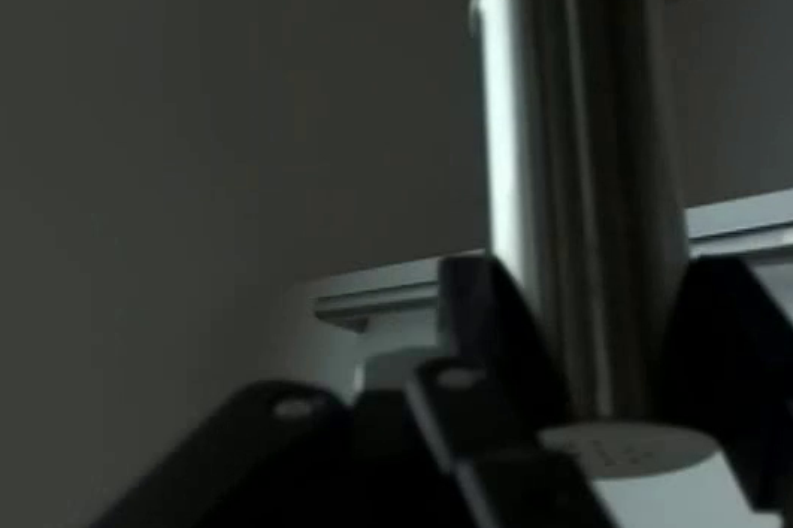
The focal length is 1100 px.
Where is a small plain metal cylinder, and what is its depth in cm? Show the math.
Location: (566, 5)
Edges: (490, 222), (675, 200)
Span in the image = √((675 - 490)² + (222 - 200)²) = 186 px
Actual span ≈ 2.8 cm
Depth = focal length · actual span / span in the image = 1100 · 2.8 / 186 = 16.6 cm
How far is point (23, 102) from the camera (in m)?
0.763
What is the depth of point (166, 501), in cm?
10.3
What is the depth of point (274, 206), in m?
0.843
